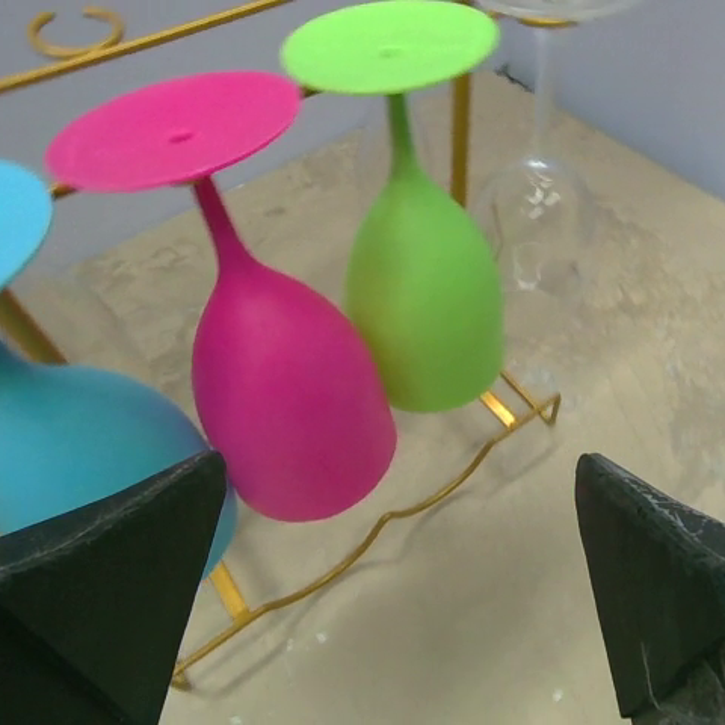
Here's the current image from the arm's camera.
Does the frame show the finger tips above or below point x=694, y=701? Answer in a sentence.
The finger tips appear above point x=694, y=701 in the frame.
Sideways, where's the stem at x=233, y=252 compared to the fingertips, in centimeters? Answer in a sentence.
I need to move sideways to line up with the stem at x=233, y=252, and the move is 6.2 cm to the left.
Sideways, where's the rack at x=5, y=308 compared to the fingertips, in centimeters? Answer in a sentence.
I need to move sideways to line up with the rack at x=5, y=308, and the move is 15.3 cm to the left.
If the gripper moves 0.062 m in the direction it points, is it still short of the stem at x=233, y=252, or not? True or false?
true
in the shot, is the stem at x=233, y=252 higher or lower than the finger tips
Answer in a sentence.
The stem at x=233, y=252 is higher in the shot.
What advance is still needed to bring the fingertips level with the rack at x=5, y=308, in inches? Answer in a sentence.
In the gripper's forward direction, the gap from the tips to the rack at x=5, y=308 measures 3.3 in.
